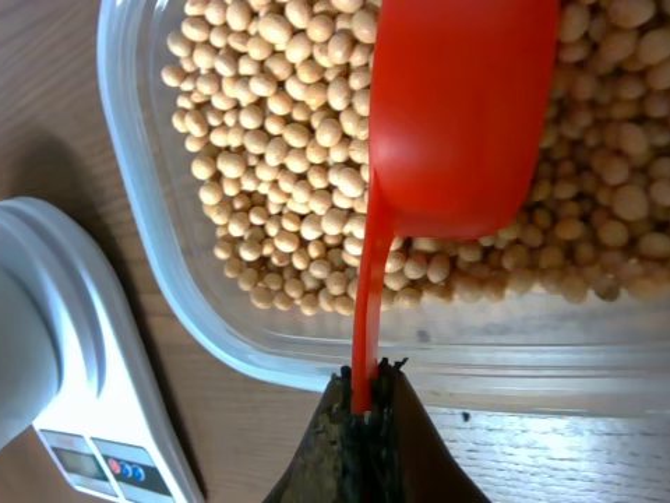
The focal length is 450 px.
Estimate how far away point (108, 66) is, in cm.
11.8
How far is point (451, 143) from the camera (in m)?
0.086
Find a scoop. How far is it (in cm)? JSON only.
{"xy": [464, 50], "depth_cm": 8.2}
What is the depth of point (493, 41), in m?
0.081
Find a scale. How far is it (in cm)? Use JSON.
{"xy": [103, 431], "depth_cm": 29.0}
